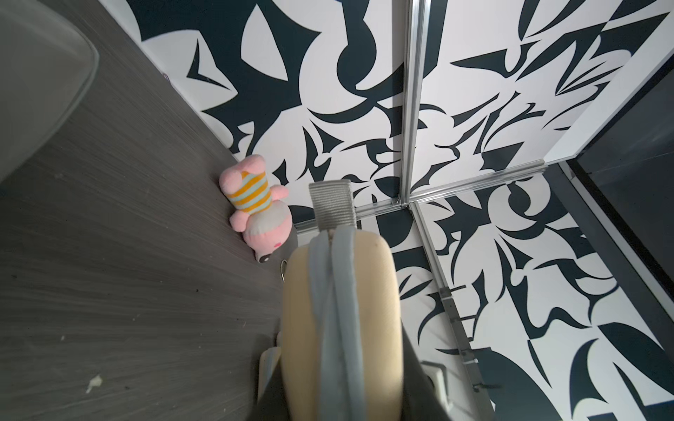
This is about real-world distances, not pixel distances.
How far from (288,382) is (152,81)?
0.428 m

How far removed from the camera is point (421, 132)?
24.64 inches

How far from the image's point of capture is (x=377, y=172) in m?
0.746

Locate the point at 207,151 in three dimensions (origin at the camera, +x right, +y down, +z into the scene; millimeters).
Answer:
(-248, -88, 429)

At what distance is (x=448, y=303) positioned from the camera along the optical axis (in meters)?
0.714

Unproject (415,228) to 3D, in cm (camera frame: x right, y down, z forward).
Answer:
(26.1, 8.7, 86.1)

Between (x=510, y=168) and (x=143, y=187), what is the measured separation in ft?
3.390

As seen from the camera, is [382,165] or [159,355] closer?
[159,355]

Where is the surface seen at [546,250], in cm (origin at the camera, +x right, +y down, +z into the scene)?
(64.0, 14.3, 74.5)

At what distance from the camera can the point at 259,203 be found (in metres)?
0.452

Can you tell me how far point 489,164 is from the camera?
81.8 cm

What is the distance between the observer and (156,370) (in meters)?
0.248

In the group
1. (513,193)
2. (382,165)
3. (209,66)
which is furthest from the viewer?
(513,193)

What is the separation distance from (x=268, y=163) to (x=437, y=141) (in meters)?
0.470

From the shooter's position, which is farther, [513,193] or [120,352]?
[513,193]

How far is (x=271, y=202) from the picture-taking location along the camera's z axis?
1.582ft

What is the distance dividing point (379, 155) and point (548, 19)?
1.362 ft

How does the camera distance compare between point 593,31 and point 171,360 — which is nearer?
point 171,360

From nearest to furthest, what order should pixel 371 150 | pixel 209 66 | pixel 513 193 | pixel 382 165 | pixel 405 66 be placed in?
1. pixel 209 66
2. pixel 405 66
3. pixel 371 150
4. pixel 382 165
5. pixel 513 193

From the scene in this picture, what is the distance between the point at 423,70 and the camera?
1.450 feet

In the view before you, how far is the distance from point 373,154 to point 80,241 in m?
0.588

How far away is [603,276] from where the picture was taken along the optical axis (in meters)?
0.687

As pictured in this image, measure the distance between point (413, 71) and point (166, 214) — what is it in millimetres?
463
